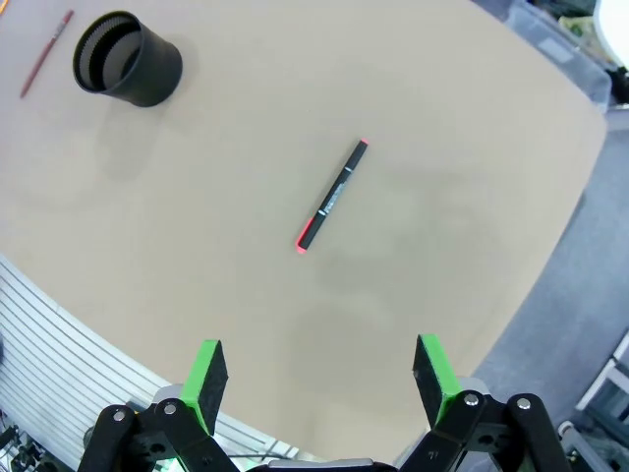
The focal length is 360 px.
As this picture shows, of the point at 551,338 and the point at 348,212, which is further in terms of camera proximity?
the point at 551,338

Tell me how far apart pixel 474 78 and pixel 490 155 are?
0.294ft

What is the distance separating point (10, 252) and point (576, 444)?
7.200 feet

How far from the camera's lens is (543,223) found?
1.212 ft

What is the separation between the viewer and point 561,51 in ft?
3.395

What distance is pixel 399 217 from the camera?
0.374m

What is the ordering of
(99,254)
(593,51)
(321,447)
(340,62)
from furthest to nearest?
(593,51) > (321,447) > (99,254) > (340,62)

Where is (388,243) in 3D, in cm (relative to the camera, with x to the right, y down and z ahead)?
(7.9, -0.3, 38.0)

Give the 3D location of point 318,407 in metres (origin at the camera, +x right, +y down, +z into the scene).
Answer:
(0.005, 0.205, 0.424)

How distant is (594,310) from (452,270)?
4.947ft

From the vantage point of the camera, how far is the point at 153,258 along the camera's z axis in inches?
15.43

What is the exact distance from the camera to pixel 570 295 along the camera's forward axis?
4.236ft

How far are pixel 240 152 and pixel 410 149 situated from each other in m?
0.180

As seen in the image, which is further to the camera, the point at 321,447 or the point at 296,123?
the point at 321,447

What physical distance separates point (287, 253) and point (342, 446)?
0.920ft

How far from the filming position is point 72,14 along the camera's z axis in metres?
0.328

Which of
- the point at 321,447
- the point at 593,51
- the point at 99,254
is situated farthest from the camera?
the point at 593,51

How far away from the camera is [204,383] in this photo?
111mm

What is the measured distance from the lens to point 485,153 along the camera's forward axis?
0.356m

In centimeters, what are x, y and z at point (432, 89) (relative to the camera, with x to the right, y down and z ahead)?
(12.6, -16.8, 34.5)

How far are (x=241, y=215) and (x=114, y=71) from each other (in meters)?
0.227

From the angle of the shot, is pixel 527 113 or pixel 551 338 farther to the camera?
pixel 551 338

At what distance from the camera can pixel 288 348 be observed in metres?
0.408
